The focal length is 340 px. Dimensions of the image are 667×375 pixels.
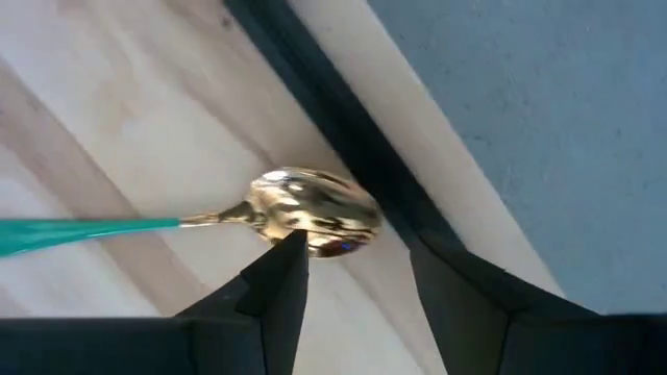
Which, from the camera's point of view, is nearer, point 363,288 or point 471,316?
point 471,316

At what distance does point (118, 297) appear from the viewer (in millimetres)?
173

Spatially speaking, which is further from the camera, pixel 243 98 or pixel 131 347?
pixel 243 98

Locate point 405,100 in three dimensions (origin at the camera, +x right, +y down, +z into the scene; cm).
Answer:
(3.1, -3.7, 14.1)

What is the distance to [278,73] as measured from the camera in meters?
0.143

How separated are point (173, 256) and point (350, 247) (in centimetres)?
8.9

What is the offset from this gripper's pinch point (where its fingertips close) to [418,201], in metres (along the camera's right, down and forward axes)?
(0.026, -0.013, 0.035)

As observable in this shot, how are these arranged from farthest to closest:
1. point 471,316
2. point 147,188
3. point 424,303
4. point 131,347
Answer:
point 147,188 > point 424,303 > point 471,316 > point 131,347

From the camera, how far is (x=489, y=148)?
15.0 centimetres

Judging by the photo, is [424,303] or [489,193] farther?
[489,193]

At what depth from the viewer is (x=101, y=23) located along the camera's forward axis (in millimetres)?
145

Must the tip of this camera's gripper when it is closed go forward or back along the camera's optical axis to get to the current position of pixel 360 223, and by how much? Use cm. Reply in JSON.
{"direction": "forward", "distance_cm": 3.7}

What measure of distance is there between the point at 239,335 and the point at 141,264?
150mm

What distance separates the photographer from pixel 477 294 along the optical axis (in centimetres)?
6.8

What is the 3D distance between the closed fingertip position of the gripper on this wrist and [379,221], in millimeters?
45

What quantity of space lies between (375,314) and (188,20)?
16.1 cm

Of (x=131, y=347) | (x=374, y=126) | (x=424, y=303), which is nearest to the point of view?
(x=131, y=347)

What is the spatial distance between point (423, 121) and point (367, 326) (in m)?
0.104

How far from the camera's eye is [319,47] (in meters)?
0.131

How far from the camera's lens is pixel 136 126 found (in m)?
0.154

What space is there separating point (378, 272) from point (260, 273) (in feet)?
0.333

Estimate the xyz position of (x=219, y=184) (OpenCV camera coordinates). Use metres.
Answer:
(-0.053, -0.002, 0.158)

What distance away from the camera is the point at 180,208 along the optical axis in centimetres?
16.2

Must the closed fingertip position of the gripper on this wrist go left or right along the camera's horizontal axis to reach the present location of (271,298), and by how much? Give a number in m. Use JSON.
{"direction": "left", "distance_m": 0.022}

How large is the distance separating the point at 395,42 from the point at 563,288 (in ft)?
0.464

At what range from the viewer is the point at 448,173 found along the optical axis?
0.477 ft

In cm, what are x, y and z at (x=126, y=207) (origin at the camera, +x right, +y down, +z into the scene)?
(-9.9, 0.9, 16.3)
